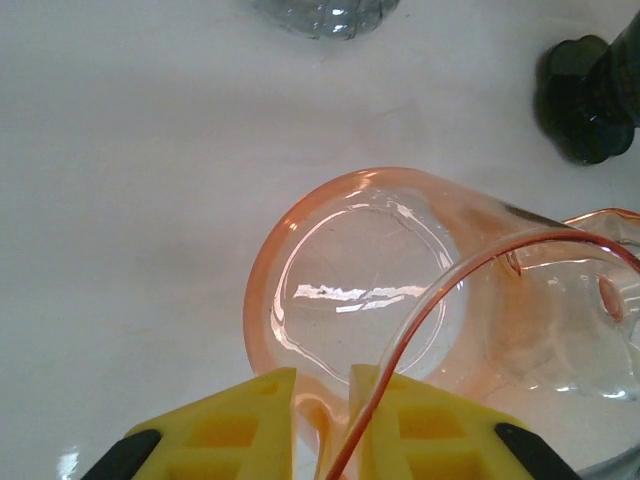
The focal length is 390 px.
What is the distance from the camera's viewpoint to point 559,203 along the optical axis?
0.285 m

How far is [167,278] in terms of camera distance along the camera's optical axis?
0.629ft

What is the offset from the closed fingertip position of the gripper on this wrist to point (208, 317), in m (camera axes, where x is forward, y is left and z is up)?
(0.104, 0.058, -0.004)

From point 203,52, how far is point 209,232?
9.4cm

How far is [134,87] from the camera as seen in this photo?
0.191 m

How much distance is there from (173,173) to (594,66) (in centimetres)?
28.2

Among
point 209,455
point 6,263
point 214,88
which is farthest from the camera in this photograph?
point 214,88

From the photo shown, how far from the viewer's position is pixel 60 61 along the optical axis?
0.593 ft

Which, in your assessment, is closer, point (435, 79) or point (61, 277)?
point (61, 277)

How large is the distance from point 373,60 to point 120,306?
0.197 metres

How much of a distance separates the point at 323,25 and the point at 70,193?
14.9 centimetres

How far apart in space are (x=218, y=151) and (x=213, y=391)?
122 mm

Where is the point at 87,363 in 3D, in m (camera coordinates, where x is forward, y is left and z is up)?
(0.178, 0.106, -0.057)

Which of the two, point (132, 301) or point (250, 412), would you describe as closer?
point (250, 412)

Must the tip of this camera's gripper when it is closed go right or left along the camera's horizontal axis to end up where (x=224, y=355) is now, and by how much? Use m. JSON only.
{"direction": "left", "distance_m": 0.050}

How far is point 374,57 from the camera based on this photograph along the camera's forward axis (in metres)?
0.239

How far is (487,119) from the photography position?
26.6 centimetres

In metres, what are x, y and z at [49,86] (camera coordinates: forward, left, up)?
(0.179, 0.124, 0.070)

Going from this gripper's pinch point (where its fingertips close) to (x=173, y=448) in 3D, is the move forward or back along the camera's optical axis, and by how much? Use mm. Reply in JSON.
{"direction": "back", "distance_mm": 35}

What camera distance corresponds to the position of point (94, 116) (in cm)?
18.4

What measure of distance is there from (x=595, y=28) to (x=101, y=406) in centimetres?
42.4

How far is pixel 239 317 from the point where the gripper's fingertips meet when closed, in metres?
0.117

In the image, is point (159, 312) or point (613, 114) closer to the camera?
point (159, 312)

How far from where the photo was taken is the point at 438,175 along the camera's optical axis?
0.820 ft

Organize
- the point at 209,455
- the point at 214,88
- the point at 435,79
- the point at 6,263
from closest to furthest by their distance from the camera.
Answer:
the point at 209,455 → the point at 6,263 → the point at 214,88 → the point at 435,79

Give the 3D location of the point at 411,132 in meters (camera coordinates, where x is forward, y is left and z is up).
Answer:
(0.245, -0.057, 0.067)

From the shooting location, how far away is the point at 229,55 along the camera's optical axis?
0.682ft
